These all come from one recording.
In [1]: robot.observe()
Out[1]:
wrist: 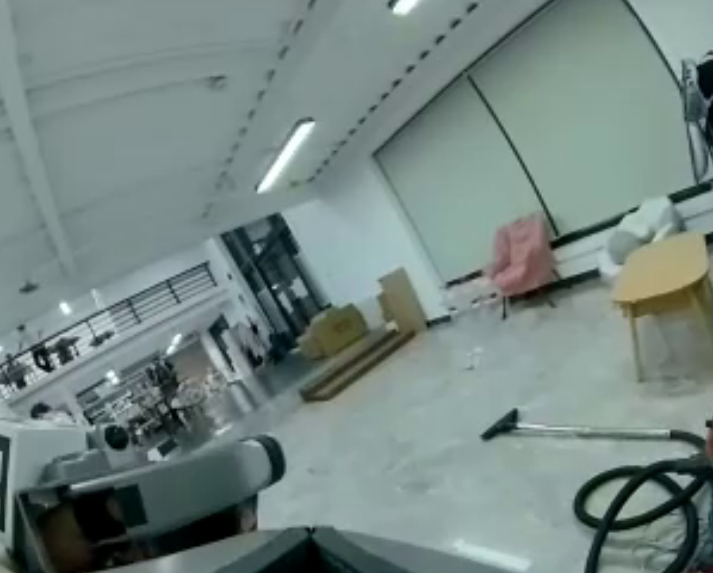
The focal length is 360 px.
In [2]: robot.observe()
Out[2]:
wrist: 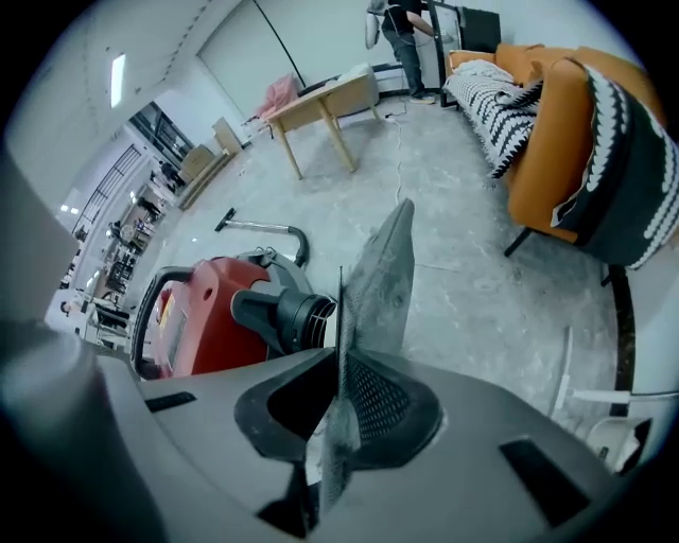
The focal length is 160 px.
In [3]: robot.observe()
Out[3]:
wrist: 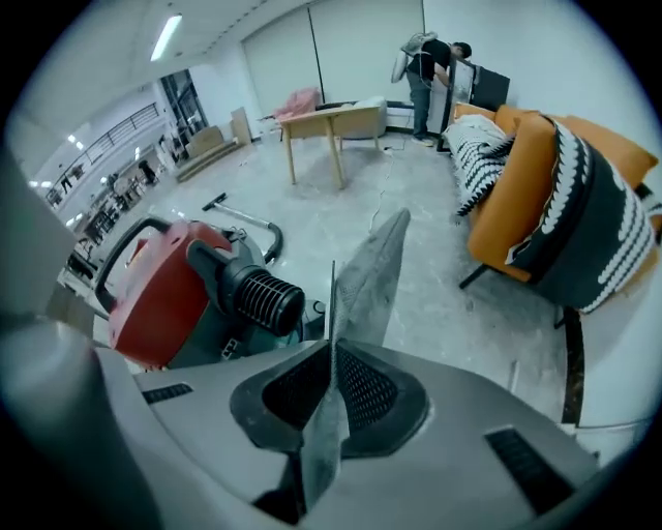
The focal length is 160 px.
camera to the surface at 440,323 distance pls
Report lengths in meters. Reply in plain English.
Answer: The camera is separated from the surface at 440,323 by 0.43 meters.
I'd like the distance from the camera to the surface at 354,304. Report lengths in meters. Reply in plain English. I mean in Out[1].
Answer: From the look of it, the surface at 354,304 is 6.34 meters from the camera.
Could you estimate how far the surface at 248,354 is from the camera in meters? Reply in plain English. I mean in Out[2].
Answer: The camera is separated from the surface at 248,354 by 0.12 meters.
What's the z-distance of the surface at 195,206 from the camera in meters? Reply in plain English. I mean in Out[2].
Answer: Measured from the camera, the surface at 195,206 is 2.32 meters away.
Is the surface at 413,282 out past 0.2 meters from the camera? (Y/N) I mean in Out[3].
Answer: Y
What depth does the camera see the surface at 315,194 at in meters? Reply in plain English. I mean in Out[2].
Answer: Along the camera's viewing axis, the surface at 315,194 is 0.88 meters out.
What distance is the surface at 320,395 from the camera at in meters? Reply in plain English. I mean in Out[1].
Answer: In camera coordinates, the surface at 320,395 has a depth of 4.35 meters.
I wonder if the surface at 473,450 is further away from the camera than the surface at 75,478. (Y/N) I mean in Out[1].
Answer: Y
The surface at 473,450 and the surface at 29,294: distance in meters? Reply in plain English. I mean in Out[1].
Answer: The distance separating the surface at 473,450 and the surface at 29,294 is roughly 4.27 meters.
